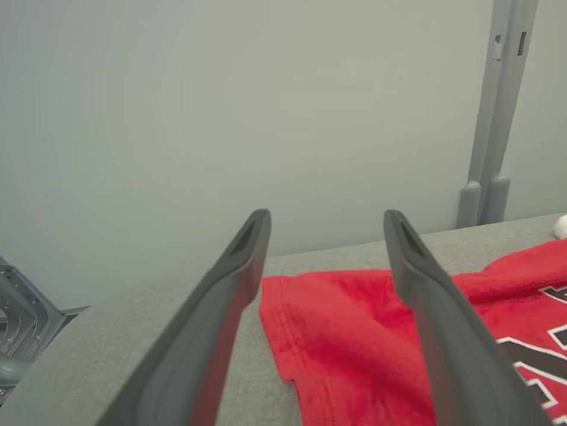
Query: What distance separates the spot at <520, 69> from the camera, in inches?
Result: 16.1 inches
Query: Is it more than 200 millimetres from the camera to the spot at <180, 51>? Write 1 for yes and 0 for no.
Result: 1
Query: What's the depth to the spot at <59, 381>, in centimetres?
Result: 25.7 centimetres
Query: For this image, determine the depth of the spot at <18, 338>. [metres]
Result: 0.679 metres
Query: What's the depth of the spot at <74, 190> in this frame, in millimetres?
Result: 548 millimetres
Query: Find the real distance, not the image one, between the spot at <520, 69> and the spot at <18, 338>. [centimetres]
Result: 113.1 centimetres
